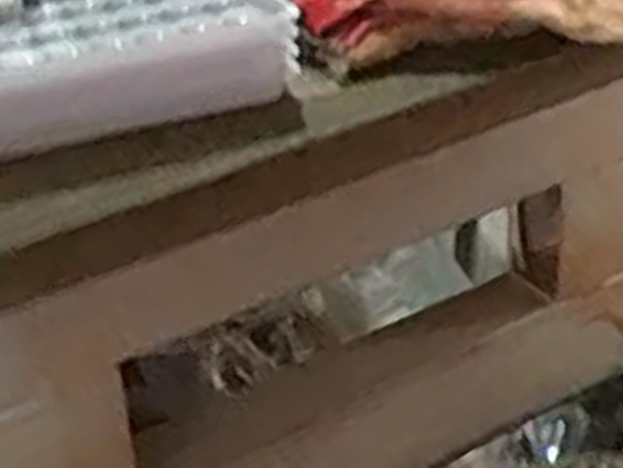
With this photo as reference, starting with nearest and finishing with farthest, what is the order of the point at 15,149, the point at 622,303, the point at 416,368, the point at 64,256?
the point at 64,256
the point at 15,149
the point at 416,368
the point at 622,303

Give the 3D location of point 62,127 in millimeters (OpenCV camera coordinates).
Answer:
(-60, -26, 291)

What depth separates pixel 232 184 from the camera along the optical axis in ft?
0.928

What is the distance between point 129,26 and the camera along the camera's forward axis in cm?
30.7

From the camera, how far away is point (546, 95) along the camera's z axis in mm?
335

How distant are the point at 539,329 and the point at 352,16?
0.147 meters

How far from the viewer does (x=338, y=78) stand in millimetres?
318

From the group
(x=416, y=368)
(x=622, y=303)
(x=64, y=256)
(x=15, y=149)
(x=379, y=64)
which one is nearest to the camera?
(x=64, y=256)

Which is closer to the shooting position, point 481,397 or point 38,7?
point 38,7

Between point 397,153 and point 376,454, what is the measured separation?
5.12 inches

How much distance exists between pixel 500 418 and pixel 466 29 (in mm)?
160

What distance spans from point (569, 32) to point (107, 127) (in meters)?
0.128

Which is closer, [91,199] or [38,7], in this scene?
[91,199]

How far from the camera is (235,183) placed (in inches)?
11.16

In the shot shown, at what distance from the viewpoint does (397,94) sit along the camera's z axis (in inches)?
12.30

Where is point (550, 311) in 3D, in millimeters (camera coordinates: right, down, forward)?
(83, 27, 425)

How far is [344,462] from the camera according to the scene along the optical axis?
0.393 metres

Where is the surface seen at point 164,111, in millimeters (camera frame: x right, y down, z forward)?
(-37, -30, 301)

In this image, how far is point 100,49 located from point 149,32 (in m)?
0.014

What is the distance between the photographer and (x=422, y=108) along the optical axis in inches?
12.21

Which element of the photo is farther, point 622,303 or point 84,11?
point 622,303

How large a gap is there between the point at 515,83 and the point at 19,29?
131 mm

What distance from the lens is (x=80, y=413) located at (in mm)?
322
